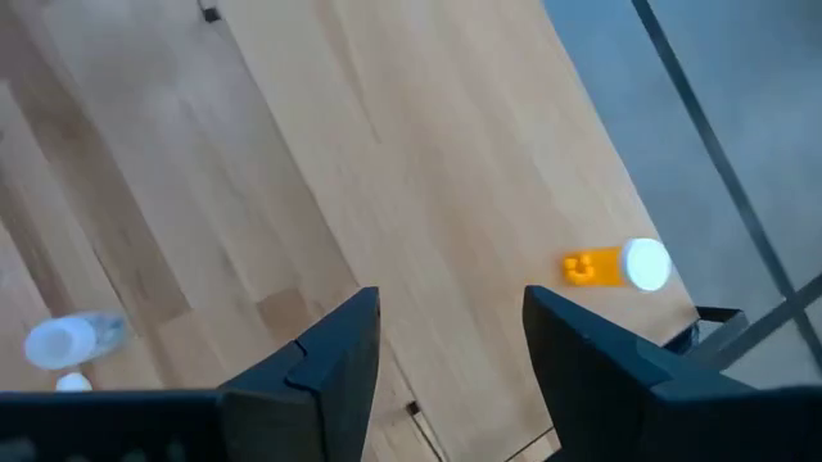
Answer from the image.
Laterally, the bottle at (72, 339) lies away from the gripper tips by 236 mm to the left.
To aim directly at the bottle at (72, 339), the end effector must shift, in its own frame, down.
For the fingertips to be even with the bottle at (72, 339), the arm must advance 128 mm.
